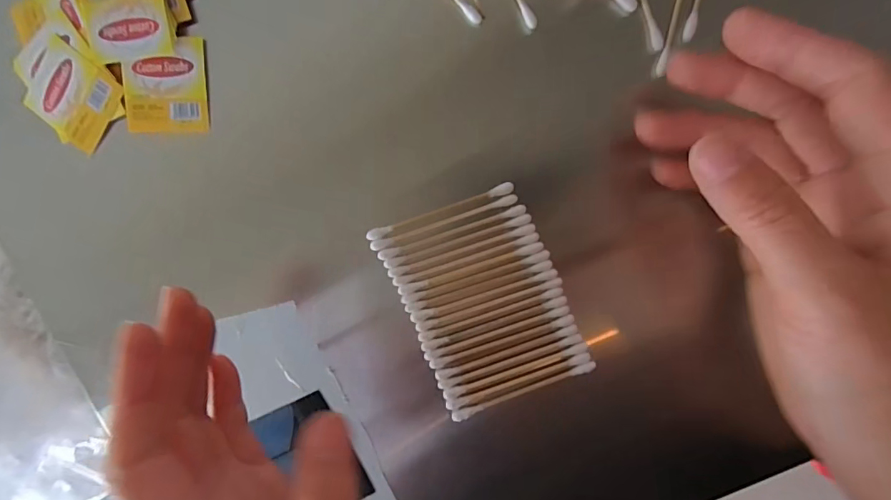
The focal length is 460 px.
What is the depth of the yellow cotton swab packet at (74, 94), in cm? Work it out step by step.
Opposite edges: (42, 58), (123, 114)
Physical size: about 4.8 cm
Size in pixels = sqrt((123 - 42)^2 + (114 - 58)^2) = 98 px
Distance from the camera = focal length * physical size / size in pixels = 460 * 4.8 / 98 = 22.5 cm
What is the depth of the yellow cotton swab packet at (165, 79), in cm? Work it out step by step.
Opposite edges: (179, 37), (179, 133)
Physical size: about 4.6 cm
Size in pixels = 133 - 37 = 96 px
Distance from the camera = focal length * physical size / size in pixels = 460 * 4.6 / 96 = 22.0 cm
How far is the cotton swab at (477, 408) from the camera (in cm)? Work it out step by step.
Opposite edges: (451, 418), (595, 362)
Physical size: about 7.4 cm
Size in pixels = sqrt((595 - 451)^2 + (418 - 362)^2) = 155 px
Distance from the camera = focal length * physical size / size in pixels = 460 * 7.4 / 155 = 22.0 cm
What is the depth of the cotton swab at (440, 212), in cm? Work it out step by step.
Opposite edges: (366, 239), (514, 187)
Physical size: about 7.3 cm
Size in pixels = sqrt((514 - 366)^2 + (239 - 187)^2) = 157 px
Distance from the camera = focal length * physical size / size in pixels = 460 * 7.3 / 157 = 21.4 cm
